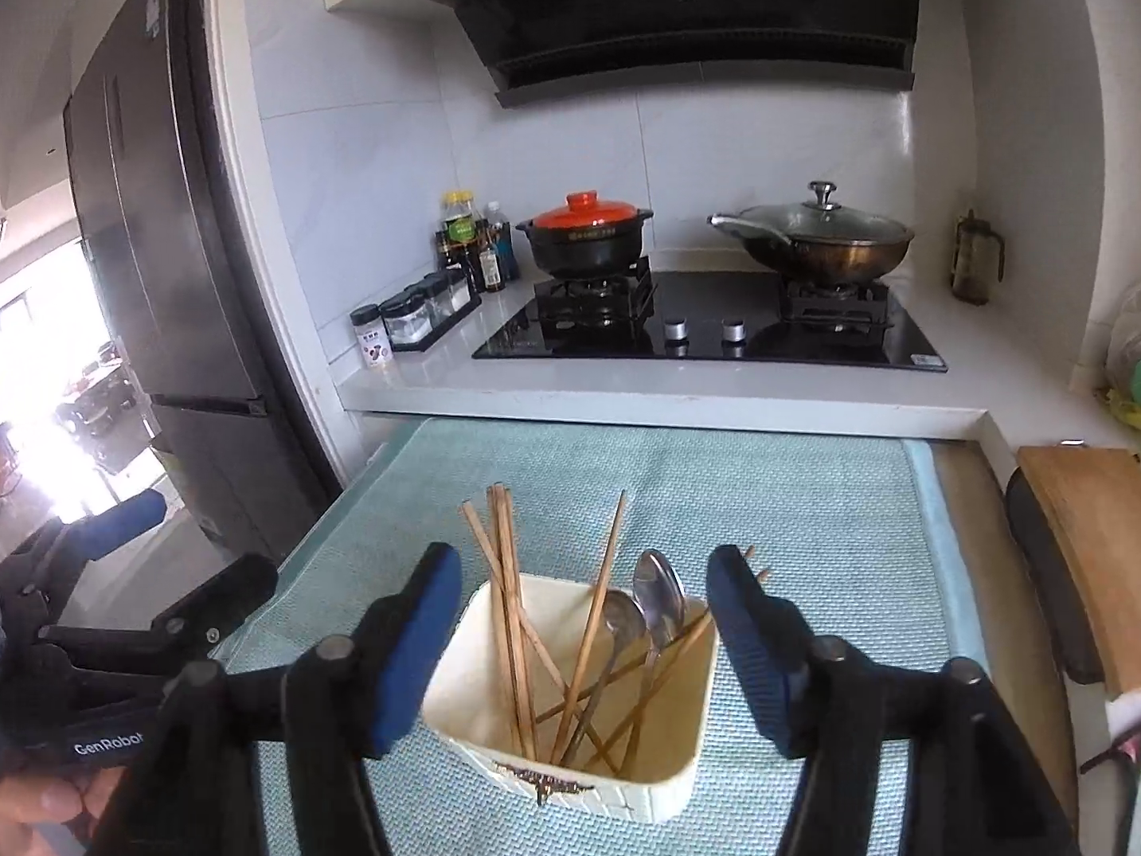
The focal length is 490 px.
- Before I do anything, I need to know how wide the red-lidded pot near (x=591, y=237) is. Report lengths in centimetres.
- Maybe 21.3 cm.
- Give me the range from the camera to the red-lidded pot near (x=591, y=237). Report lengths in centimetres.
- The depth is 78.7 cm.
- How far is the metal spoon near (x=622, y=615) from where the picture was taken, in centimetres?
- It's roughly 29.6 cm from the lens.
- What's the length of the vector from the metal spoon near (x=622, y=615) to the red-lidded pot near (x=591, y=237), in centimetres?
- About 65.5 cm apart.
